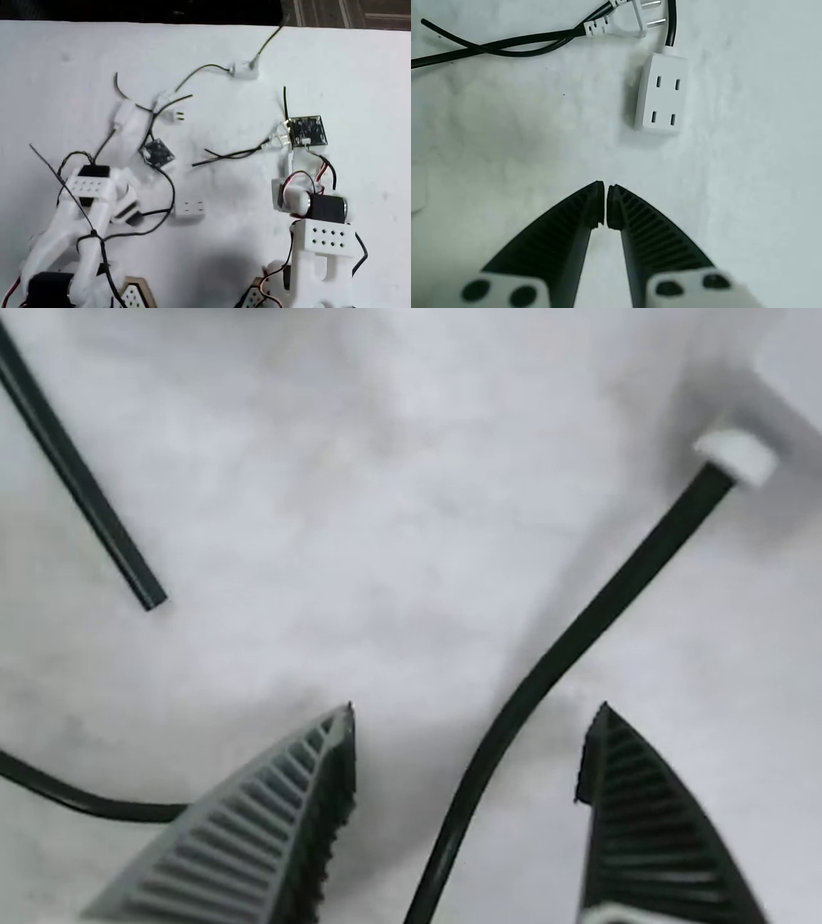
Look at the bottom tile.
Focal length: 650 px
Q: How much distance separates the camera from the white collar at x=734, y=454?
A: 10 centimetres.
